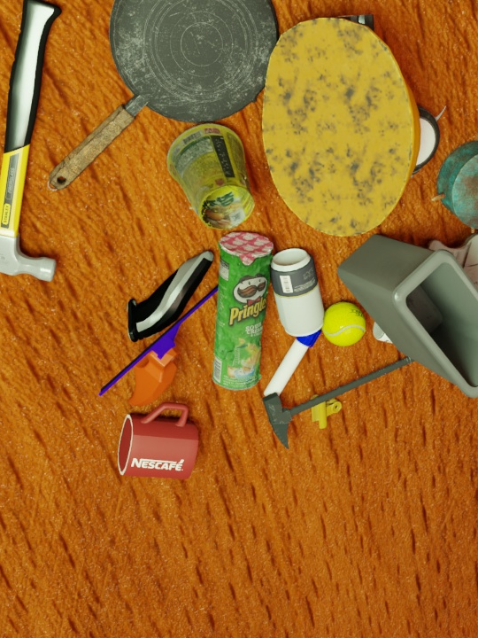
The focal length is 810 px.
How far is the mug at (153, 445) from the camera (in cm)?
118.8
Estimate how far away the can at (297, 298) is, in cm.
115.3
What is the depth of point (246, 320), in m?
1.090
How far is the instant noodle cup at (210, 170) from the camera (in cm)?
99.8
